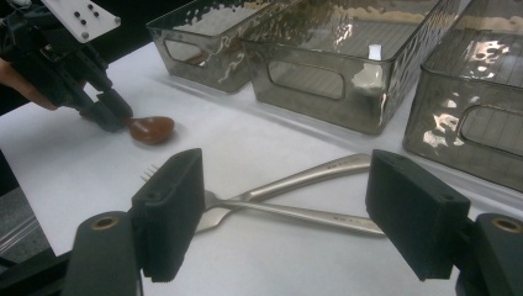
the brown spoon length estimate: 2 in
